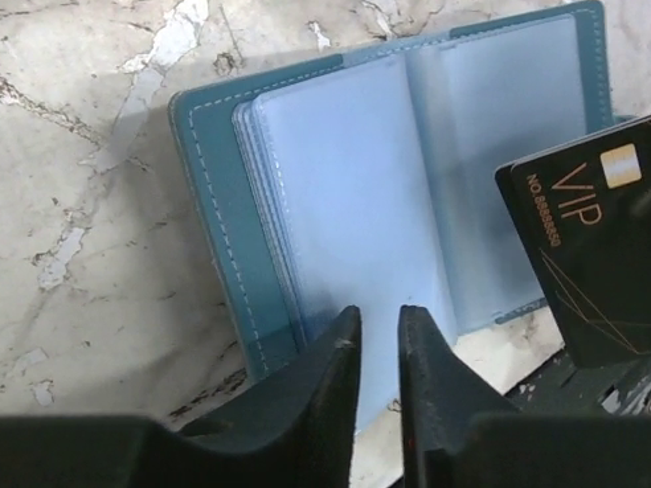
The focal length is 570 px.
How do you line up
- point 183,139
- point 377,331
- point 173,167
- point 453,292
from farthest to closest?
point 453,292
point 377,331
point 173,167
point 183,139

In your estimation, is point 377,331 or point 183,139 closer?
point 183,139

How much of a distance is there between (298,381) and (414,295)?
0.278ft

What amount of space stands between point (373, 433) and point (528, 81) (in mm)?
129

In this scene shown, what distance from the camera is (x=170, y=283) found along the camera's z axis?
146mm

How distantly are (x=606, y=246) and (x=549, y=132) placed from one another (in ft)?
0.189

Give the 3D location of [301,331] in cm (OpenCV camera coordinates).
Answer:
(-0.5, 2.1, 14.3)

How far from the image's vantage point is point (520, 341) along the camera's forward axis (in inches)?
9.23

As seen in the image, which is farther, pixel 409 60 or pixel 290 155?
pixel 409 60

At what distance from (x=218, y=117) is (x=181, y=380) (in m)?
0.068

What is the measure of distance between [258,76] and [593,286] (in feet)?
0.355

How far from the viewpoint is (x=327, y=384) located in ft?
0.303

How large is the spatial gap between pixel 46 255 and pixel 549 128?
0.155 metres

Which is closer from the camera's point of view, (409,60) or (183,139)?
(183,139)

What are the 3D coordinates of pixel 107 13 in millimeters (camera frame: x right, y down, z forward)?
(-46, -49, 130)

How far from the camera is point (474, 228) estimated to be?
188mm

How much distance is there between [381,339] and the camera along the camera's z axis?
6.56 inches

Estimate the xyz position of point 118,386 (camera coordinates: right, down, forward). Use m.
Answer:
(-0.048, 0.034, 0.142)

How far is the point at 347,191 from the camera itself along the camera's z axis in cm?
14.9

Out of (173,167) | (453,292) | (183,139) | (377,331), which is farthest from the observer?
(453,292)

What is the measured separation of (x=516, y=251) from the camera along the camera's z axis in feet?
0.639

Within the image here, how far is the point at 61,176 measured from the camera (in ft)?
0.425

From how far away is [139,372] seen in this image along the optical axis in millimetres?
144
